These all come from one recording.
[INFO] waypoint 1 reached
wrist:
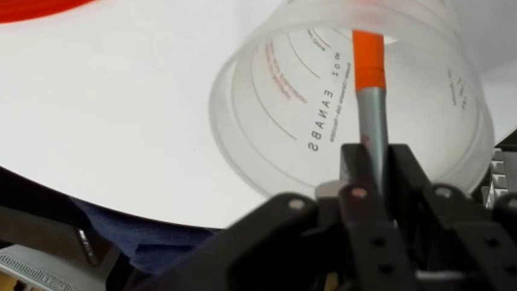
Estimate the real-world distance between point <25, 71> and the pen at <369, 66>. 28.0 cm
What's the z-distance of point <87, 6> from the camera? 27.5 cm
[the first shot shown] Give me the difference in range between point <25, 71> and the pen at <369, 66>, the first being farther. 18.6 cm
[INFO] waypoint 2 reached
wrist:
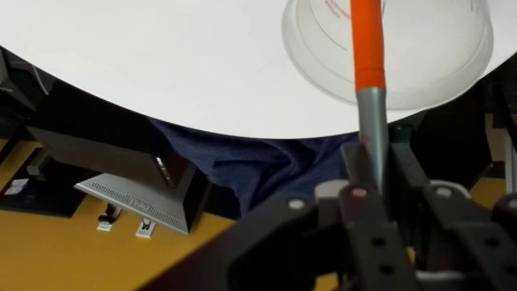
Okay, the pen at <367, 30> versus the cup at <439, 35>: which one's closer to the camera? The pen
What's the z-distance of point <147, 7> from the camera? 37.7 cm
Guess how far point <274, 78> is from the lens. 40.5 cm
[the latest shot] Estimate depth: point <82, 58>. 47.2 cm
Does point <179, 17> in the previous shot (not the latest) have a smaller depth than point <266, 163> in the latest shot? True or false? True
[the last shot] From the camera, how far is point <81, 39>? 44.5 cm
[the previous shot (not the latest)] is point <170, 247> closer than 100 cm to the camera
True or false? True
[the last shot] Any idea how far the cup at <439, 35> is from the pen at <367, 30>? 8.7 cm
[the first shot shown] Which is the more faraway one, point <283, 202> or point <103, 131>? Point <103, 131>
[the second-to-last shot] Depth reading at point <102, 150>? 38.3 cm
